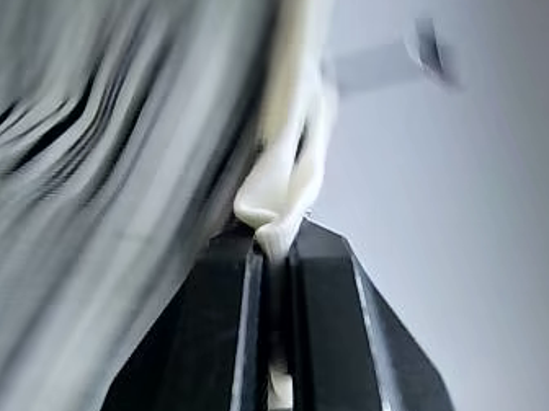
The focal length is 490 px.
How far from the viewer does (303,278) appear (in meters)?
0.07

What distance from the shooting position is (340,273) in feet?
0.24

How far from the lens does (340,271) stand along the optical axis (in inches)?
2.85

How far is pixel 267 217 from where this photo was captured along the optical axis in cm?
8.4

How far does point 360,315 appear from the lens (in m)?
0.07

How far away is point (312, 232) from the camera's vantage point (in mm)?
82

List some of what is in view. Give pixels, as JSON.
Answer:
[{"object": "T-shirt", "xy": [12, 142]}]

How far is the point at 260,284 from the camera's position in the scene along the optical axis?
72 mm

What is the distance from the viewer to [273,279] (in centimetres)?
7.7
